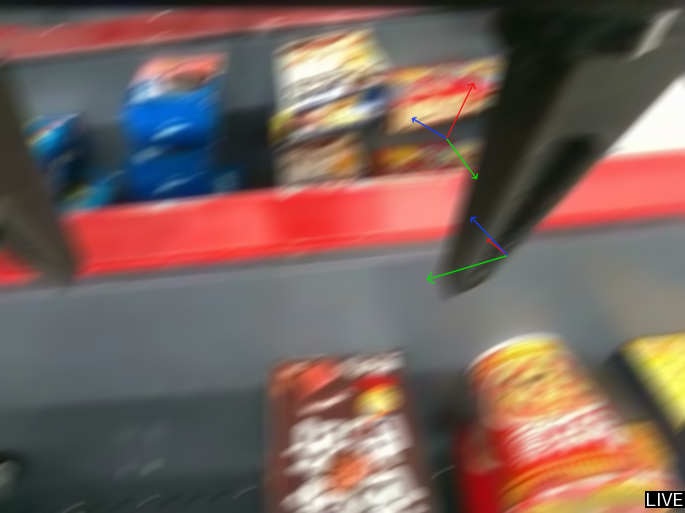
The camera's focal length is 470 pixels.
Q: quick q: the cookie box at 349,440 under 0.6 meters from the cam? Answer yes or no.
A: Yes.
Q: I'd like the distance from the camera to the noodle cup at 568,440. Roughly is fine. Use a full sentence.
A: From the lens, the noodle cup at 568,440 is about 0.29 meters away.
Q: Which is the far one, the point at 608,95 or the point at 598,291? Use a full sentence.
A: In this photo, of the point at 608,95 and the point at 598,291, the more distant one is the point at 598,291.
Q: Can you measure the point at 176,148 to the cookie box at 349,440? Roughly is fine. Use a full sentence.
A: Measured in 3D, the distance from the point at 176,148 to the cookie box at 349,440 is 0.39 meters.
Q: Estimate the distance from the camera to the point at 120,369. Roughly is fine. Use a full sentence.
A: The camera is separated from the point at 120,369 by 0.32 meters.
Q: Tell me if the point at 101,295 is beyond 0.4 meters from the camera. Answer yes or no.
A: No.
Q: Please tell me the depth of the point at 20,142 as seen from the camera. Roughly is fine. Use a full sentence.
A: The point at 20,142 sits 0.09 meters from the camera.
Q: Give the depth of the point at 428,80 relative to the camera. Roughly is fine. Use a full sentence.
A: In this image, the depth of the point at 428,80 is roughly 0.59 meters.
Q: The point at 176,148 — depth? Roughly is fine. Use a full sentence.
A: Relative to the camera, the point at 176,148 sits at a depth of 0.52 meters.
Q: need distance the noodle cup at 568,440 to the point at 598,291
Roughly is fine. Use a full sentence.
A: The noodle cup at 568,440 and the point at 598,291 sit about 0.10 meters from each other.
